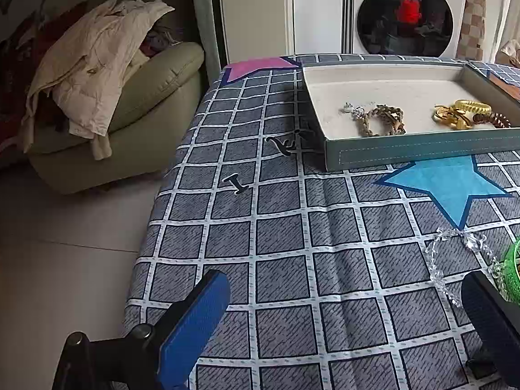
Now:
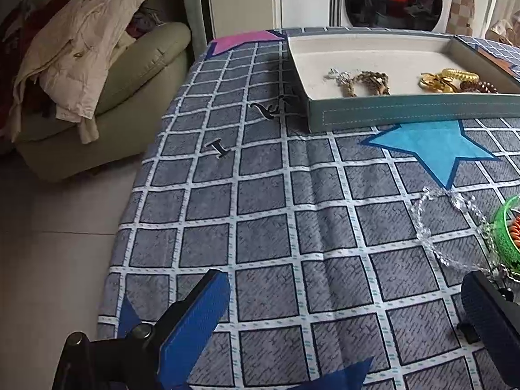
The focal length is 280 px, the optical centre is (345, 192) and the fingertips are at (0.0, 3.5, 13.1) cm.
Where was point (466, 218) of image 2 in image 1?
[477, 258]
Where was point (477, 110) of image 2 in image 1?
[490, 145]
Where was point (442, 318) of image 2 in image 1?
[452, 356]
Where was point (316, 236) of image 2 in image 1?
[334, 278]
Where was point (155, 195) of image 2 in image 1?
[173, 229]
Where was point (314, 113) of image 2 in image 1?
[331, 153]
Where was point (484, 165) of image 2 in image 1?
[496, 202]
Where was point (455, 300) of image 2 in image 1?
[465, 338]
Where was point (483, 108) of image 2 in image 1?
[496, 142]
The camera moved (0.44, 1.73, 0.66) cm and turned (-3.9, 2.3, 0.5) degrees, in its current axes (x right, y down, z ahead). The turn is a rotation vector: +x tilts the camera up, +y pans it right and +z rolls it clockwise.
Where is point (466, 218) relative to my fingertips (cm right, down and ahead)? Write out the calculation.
Match in image 1: (477, 258)
Lens distortion: too large to triangulate
Estimated depth ≈ 19.7 cm
Right of the camera ≈ 9.1 cm
Down from the camera ≈ 2.0 cm
From the fingertips = (right, down, depth) − fingertips = (9.1, 2.0, 19.7) − (0.0, 3.5, 13.1) = (9.1, -1.5, 6.6) cm
Would the fingertips close on that exact spot? no
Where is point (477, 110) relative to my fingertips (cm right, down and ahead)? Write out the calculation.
Match in image 1: (490, 145)
Lens distortion: too large to triangulate
Estimated depth ≈ 27.9 cm
Right of the camera ≈ 14.9 cm
Down from the camera ≈ -9.2 cm
From the fingertips = (right, down, depth) − fingertips = (14.9, -9.2, 27.9) − (0.0, 3.5, 13.1) = (14.9, -12.7, 14.8) cm
Would the fingertips close on that exact spot? no
